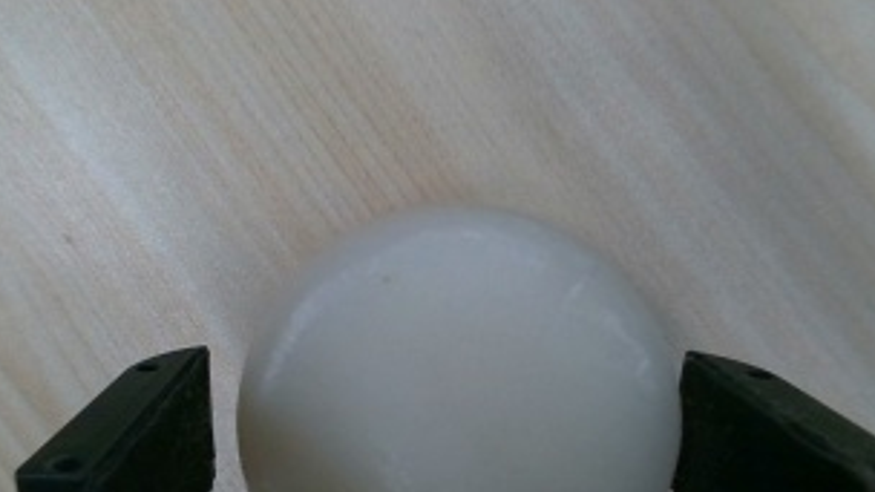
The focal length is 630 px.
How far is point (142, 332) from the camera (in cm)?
12.1
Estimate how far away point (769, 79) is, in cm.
11.0
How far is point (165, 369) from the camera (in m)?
0.087
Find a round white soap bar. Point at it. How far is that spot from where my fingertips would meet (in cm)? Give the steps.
Where the fingertips would meet: pixel (427, 384), depth ≈ 11.2 cm
Round white soap bar: pixel (459, 424), depth ≈ 7.4 cm
Ahead = object depth − fingertip depth = 7.4 − 11.2 = -3.8 cm
Right of the fingertips ≈ 0.1 cm
Down from the fingertips ≈ 0.2 cm
Distance = √(ahead² + right² + down²) = √((-3.8)² + 0.1² + 0.2²) = 3.8 cm
